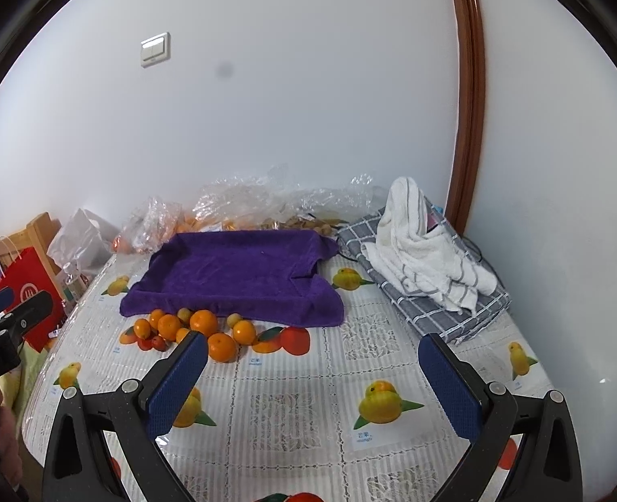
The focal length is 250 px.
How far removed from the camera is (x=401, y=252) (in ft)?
1.317

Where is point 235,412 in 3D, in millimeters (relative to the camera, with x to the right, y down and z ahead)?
(-87, 188, 240)

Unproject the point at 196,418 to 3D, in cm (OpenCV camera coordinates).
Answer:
(-13.5, 19.7, 22.6)

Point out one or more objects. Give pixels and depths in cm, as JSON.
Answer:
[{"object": "folded grey checked cloth", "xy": [441, 311], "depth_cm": 33.4}, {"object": "white striped towel", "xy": [425, 254], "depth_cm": 36.6}]

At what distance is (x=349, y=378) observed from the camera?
0.280 m

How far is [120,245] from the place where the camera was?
0.516 meters

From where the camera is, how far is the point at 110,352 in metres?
0.289

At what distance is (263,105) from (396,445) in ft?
2.175

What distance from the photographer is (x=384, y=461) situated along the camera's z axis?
7.13 inches

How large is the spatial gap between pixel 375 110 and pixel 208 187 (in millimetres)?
446

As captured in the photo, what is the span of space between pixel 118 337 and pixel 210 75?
23.15 inches

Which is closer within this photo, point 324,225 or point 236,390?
point 236,390

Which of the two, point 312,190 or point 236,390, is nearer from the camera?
point 236,390

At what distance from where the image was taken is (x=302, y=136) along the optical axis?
54.8 cm

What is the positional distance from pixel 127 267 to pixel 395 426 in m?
0.615

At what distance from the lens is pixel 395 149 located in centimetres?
56.5

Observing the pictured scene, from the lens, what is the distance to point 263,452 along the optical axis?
0.198 metres

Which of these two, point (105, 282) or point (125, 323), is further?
point (105, 282)
